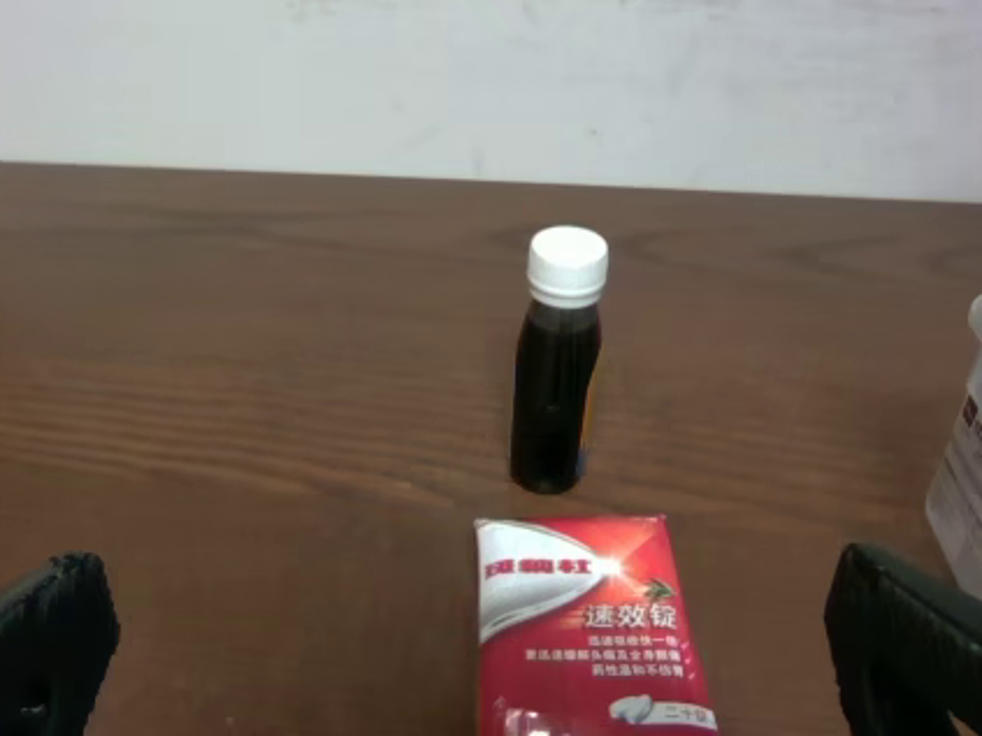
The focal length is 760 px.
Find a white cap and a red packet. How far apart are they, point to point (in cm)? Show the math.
White cap: pixel (569, 249), depth ≈ 28.1 cm
Red packet: pixel (590, 658), depth ≈ 22.5 cm
Difference across the image ≈ 12.7 cm
Depth difference = 28.1 - 22.5 = 5.6 cm
Straight-line distance = √(difference across the image² + depth difference²) = √(12.7² + 5.6²) = 13.9 cm
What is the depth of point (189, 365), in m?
0.411
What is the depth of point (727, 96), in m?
0.549
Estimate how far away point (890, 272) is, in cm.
48.7
